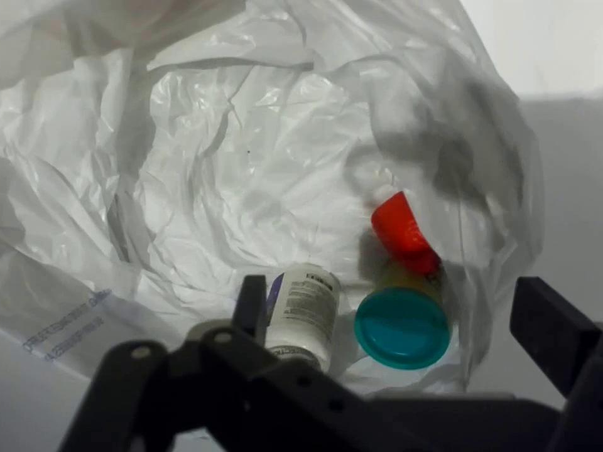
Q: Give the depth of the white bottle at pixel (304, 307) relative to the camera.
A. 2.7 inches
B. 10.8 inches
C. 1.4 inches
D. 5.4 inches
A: B.
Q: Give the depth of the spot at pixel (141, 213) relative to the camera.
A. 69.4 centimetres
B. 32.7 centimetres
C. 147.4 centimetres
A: B.
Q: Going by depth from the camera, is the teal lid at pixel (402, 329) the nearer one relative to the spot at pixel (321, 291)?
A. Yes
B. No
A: A.
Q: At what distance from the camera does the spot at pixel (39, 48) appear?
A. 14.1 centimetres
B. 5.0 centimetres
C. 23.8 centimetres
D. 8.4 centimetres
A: C.
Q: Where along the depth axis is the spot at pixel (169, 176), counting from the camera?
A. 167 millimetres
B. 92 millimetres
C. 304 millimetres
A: C.
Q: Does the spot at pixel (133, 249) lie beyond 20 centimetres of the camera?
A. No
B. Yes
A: B.
